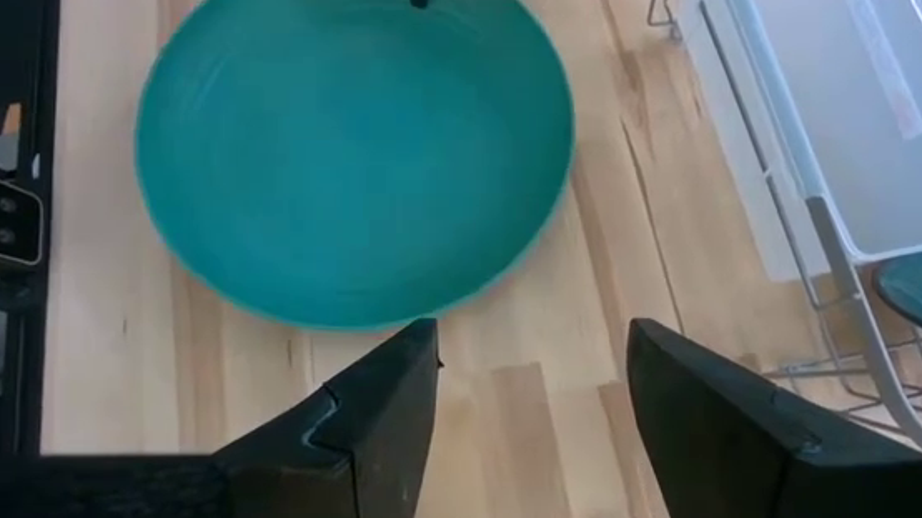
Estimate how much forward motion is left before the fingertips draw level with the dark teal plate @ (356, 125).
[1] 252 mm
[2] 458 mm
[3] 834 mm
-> [1] 252 mm
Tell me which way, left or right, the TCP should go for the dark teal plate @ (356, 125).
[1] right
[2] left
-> [2] left
